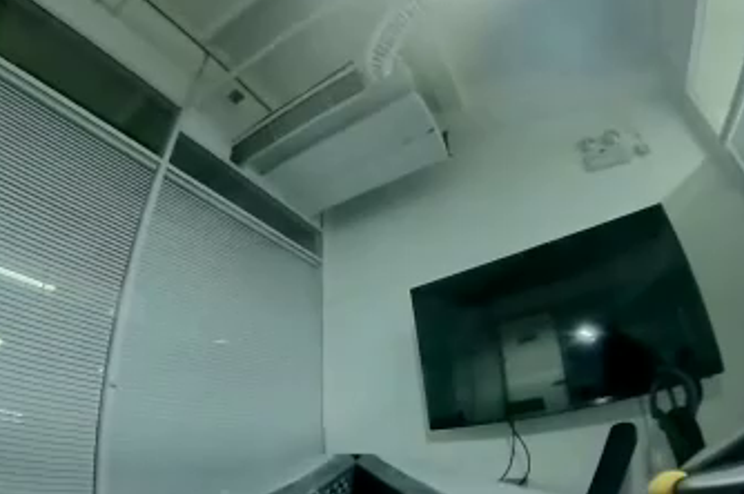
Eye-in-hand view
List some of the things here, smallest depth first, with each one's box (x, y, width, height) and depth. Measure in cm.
- black flat-screen television: [412, 207, 310, 222], 121.6 cm
- white air conditioner: [232, 67, 216, 149], 187.2 cm

